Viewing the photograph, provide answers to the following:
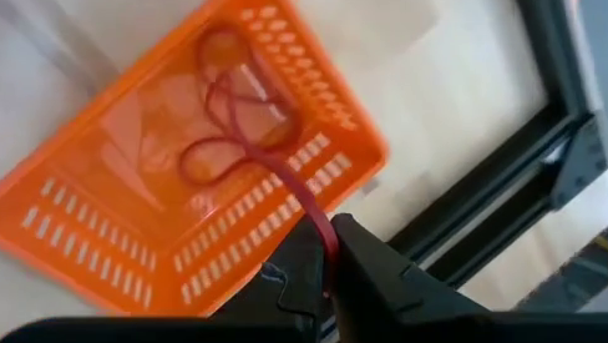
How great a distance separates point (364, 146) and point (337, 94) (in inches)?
1.35

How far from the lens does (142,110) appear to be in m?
0.208

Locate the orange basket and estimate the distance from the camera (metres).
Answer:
(84, 212), 0.205 metres

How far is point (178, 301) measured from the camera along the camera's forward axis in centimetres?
21.6

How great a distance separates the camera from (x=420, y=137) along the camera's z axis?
11.07 inches

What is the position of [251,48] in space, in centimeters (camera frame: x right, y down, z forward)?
(-2.8, -6.5, 21.3)

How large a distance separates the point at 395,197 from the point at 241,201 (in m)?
0.117

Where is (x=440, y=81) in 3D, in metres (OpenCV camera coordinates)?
(0.090, -0.059, 0.268)

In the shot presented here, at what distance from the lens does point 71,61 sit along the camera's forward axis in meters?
0.190

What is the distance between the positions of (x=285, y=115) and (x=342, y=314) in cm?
16.2

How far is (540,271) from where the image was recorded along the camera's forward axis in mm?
383

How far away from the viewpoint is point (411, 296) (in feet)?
0.212

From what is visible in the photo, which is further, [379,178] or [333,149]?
[379,178]

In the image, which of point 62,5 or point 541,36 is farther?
point 541,36

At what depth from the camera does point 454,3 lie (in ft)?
0.814

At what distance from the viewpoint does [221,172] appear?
0.236 m

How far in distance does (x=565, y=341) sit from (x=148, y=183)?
218 millimetres

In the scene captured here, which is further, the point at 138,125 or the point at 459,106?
the point at 459,106

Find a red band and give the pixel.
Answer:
(258, 156)
